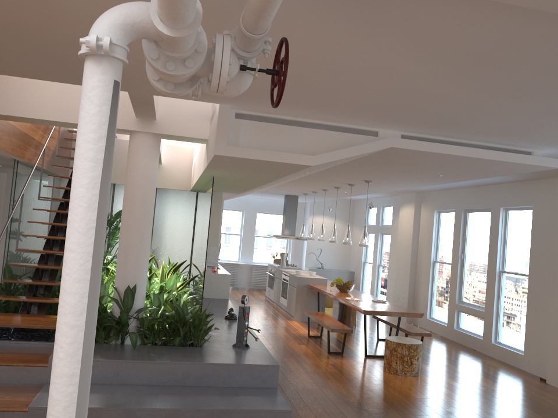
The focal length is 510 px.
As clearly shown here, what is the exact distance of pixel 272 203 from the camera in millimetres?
14631

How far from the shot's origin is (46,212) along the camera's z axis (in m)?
8.38

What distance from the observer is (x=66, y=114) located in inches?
205

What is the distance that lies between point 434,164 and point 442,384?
2.66 metres

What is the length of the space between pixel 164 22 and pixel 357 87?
7.68 ft

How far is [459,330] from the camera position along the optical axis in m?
8.99

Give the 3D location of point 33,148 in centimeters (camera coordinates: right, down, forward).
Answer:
(-324, -81, 682)

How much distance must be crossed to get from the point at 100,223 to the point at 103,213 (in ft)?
0.10

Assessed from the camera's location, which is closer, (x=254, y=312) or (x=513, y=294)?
(x=513, y=294)

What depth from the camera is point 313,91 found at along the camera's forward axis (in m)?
3.79

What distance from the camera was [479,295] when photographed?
28.2 feet

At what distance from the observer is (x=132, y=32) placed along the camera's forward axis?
1489 mm

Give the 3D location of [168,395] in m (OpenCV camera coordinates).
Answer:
(-0.96, 1.63, 4.51)

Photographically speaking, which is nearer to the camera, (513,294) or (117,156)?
(513,294)

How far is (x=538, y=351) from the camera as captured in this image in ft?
23.1

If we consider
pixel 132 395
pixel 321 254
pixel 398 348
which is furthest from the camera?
pixel 321 254

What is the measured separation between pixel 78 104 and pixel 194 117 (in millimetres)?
1168

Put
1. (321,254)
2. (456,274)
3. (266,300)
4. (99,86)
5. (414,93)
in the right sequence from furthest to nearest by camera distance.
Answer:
(321,254), (266,300), (456,274), (414,93), (99,86)

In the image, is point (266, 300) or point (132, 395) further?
point (266, 300)

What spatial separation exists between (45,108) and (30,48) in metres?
1.98

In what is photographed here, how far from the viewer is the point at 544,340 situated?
6944mm

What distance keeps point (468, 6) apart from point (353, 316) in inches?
316

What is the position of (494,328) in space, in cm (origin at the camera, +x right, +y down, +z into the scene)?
(336, 187, 804)
